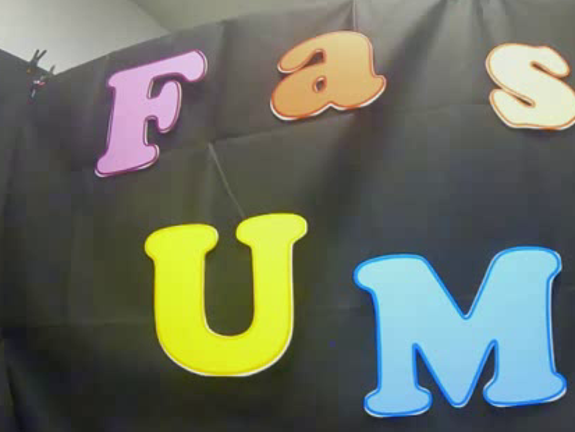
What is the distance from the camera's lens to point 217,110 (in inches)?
39.81

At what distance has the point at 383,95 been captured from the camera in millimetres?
881

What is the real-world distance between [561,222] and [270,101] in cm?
65.2

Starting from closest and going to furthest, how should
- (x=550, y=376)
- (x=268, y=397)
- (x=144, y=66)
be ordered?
1. (x=550, y=376)
2. (x=268, y=397)
3. (x=144, y=66)

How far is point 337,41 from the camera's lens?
980 millimetres

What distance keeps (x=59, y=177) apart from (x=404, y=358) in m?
1.013

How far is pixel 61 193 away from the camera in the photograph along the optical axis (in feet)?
3.651

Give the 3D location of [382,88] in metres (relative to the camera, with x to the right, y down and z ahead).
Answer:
(0.176, -0.305, 0.893)

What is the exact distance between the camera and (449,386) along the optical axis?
0.668 meters

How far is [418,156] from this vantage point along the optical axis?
2.669 ft

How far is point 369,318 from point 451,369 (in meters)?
0.174

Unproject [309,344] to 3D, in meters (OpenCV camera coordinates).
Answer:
(0.035, 0.257, 0.773)

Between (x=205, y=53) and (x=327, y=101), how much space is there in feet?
1.297

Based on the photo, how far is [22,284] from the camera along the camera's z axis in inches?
42.25

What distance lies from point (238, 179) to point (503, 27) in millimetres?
675

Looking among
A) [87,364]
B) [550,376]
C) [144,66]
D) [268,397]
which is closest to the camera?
[550,376]

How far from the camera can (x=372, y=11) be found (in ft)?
3.194

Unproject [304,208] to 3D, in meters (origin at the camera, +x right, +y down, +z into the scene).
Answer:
(0.030, -0.017, 0.857)

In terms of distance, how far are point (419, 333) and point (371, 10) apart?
2.746 feet

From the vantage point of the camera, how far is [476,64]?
0.836 metres

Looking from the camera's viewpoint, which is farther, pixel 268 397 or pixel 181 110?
pixel 181 110

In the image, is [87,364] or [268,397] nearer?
[268,397]

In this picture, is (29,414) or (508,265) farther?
(29,414)
